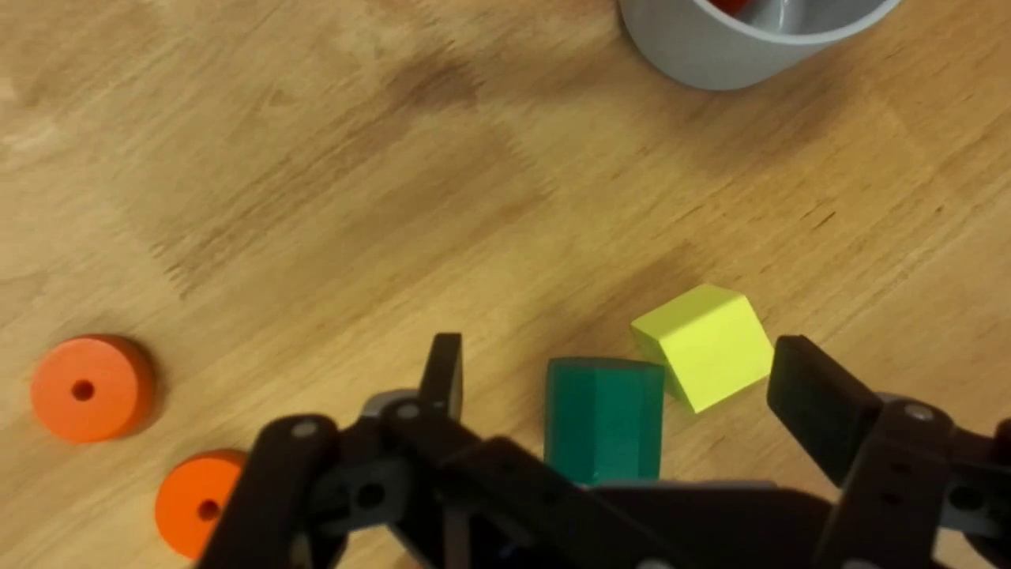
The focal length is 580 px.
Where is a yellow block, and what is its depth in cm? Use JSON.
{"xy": [714, 348], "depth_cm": 19.2}
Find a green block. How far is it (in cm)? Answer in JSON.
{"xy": [604, 422], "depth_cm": 18.4}
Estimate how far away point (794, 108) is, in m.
0.228
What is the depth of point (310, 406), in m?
0.211
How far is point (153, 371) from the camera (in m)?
0.207
